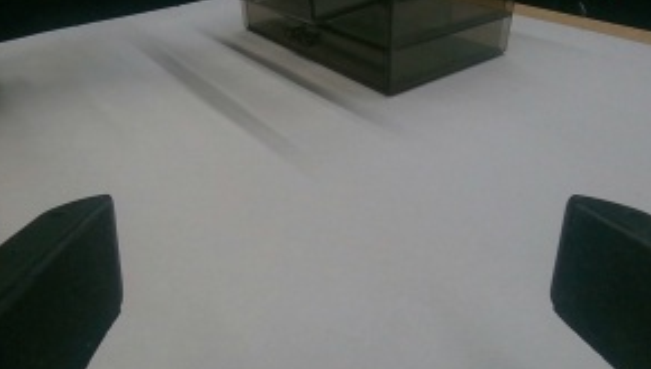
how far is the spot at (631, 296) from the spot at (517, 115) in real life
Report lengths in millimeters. My estimate is 272 mm.
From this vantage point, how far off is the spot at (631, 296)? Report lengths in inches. It's about 3.2 in away.
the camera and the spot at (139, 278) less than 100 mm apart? no
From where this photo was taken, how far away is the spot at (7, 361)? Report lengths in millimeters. Depth: 57 mm.
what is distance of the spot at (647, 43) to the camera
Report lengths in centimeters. About 44.0 cm from the camera.
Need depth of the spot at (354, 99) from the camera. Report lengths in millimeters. 363 mm or so.
